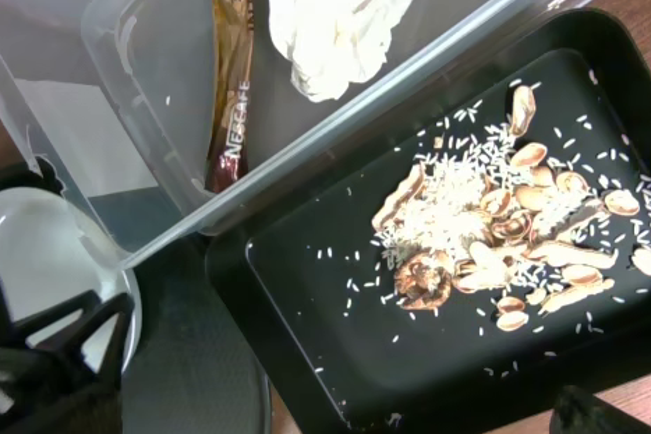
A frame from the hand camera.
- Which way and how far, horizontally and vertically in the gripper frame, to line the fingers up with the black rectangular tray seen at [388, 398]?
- Move the gripper 39 mm right and 168 mm down.
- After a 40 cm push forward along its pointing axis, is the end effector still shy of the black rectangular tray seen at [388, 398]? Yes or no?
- No.
